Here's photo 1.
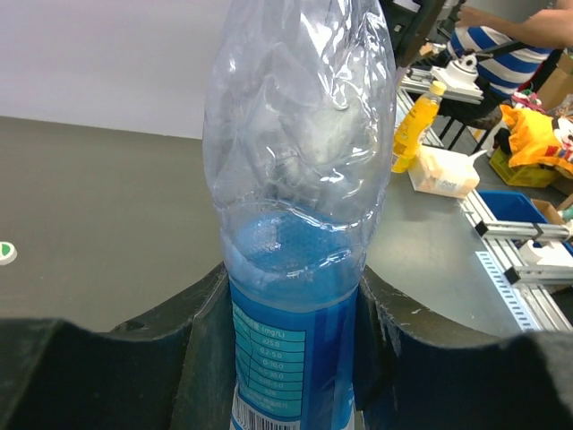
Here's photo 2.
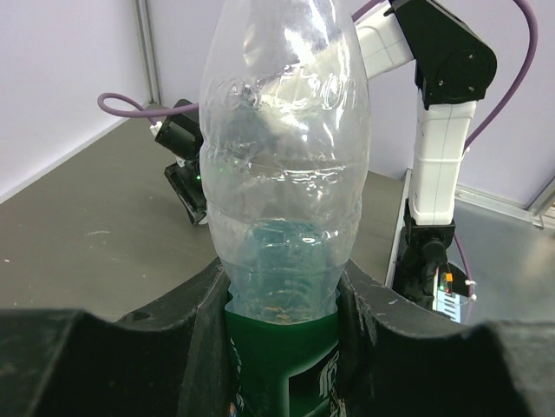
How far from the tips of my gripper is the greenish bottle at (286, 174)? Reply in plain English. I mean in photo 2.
6.9 centimeters.
